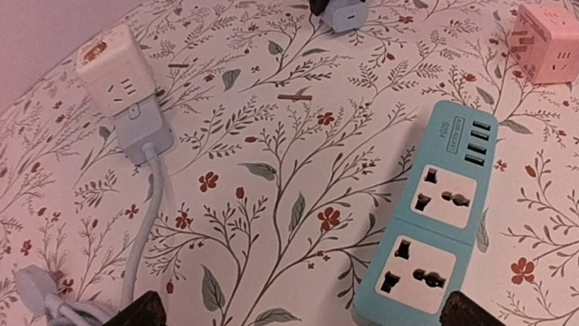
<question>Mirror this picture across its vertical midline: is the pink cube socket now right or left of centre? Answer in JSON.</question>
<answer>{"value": "left"}</answer>
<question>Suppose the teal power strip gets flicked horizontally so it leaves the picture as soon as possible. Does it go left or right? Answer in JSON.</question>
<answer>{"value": "right"}</answer>
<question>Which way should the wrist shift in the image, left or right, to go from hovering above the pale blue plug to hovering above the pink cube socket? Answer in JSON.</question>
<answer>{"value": "right"}</answer>
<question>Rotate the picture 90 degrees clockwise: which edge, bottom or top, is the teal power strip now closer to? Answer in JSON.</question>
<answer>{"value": "bottom"}</answer>
